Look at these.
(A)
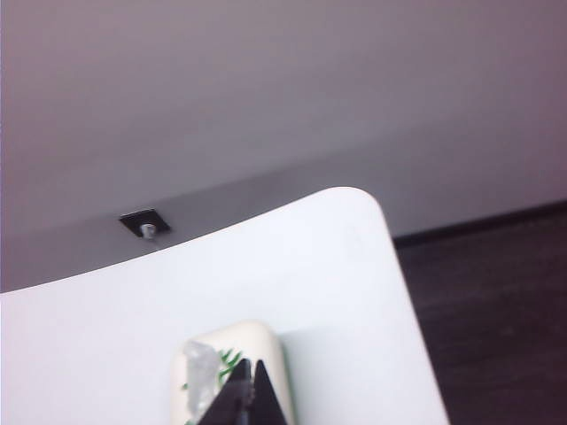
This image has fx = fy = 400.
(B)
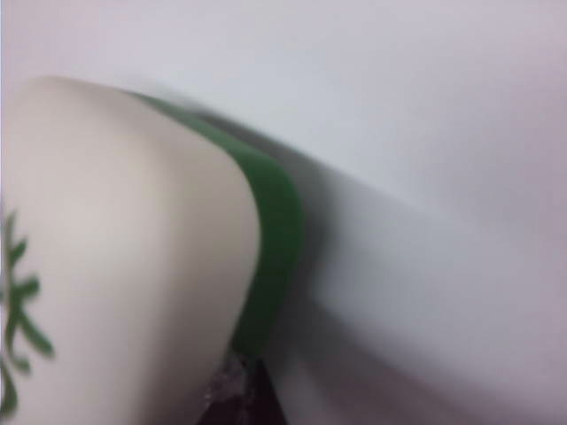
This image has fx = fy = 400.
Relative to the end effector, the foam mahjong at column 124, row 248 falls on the left.
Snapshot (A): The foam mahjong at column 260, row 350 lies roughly 22 cm from the fingertips.
